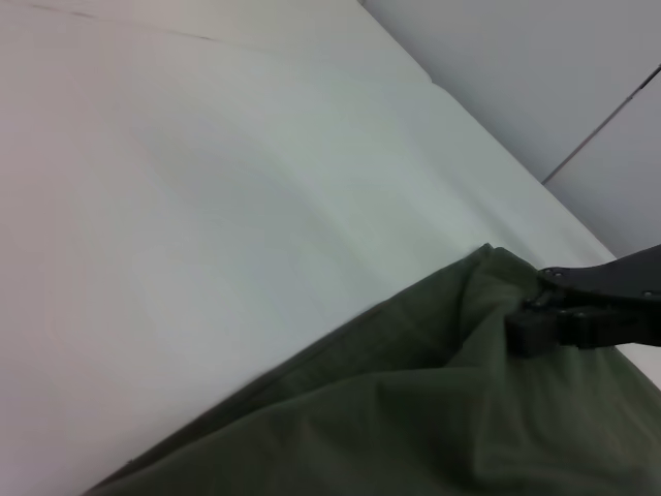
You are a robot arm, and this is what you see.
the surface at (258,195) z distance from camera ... 15.4 inches.
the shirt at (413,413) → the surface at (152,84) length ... 10.6 inches.
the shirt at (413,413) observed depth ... 11.0 inches.
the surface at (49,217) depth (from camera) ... 10.9 inches.
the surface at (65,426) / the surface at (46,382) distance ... 0.7 inches.
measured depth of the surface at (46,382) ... 8.7 inches.
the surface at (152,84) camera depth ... 16.2 inches.
